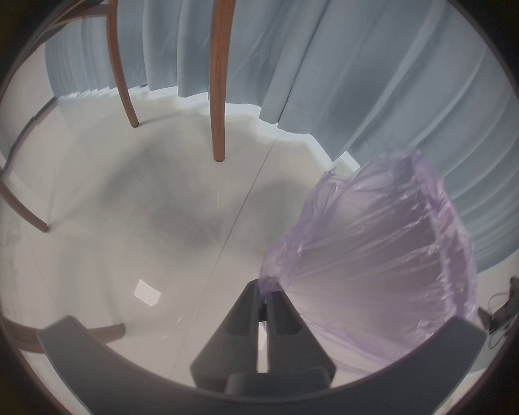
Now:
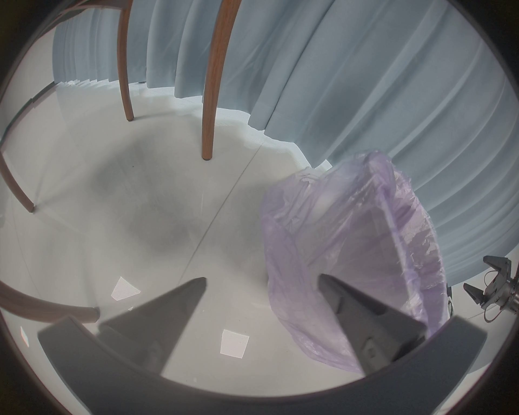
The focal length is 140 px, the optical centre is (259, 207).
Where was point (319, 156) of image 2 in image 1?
[339, 148]
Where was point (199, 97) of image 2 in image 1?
[205, 94]
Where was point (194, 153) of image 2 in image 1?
[206, 155]
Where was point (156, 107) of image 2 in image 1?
[161, 110]
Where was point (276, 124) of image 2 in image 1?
[290, 116]
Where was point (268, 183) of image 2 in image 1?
[287, 182]
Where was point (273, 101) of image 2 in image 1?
[285, 92]
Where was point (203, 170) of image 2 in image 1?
[218, 173]
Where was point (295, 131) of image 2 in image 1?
[310, 121]
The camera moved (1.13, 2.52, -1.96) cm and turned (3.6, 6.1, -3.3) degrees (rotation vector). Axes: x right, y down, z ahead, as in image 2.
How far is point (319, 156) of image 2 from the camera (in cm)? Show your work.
Same point in image 1: (339, 148)
Lens distortion: too large to triangulate
Estimated depth ≈ 41.2 cm
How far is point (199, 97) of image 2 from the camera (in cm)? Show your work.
Same point in image 1: (205, 94)
Lens distortion: too large to triangulate
Estimated depth ≈ 48.2 cm
